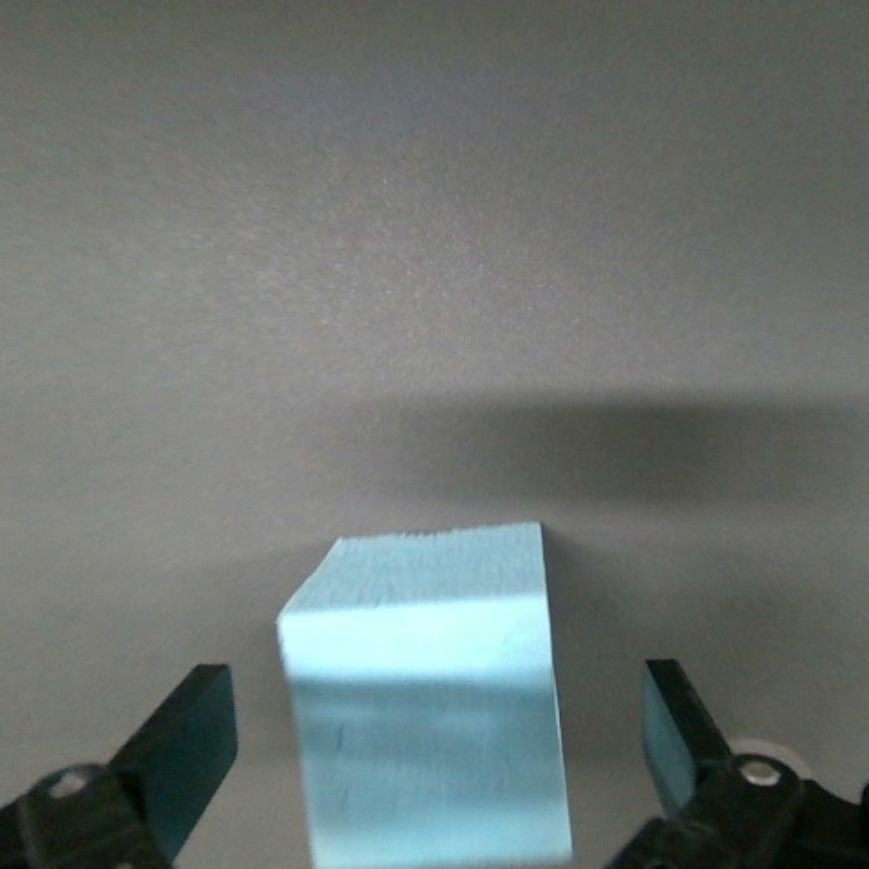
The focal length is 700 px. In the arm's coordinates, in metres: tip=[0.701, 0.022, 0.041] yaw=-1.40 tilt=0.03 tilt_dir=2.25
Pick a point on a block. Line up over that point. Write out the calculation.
Block: at (426, 717)
Where the gripper would land: (441, 707)
Error right in the picture ~ -0.001 m
Error up in the picture ~ 0.007 m
Picture right, in the arm's axes = (cos(yaw), sin(yaw)) = (cos(-1.40), sin(-1.40)) = (0.170, -0.985)
Picture up, in the arm's axes = (-sin(yaw), cos(yaw)) = (0.985, 0.170)
Move = error right * picture right + error up * picture up = -0.001 * (0.170, -0.985) + 0.007 * (0.985, 0.170) = (0.007, 0.002) m
New position = tip + move = (0.701, 0.022) + (0.007, 0.002) = (0.708, 0.024) m
Length of the move = sqrt(0.007**2 + 0.002**2) = 0.007 m
Already lined up (within 0.02 m)? 0.007 < 0.02, so yes
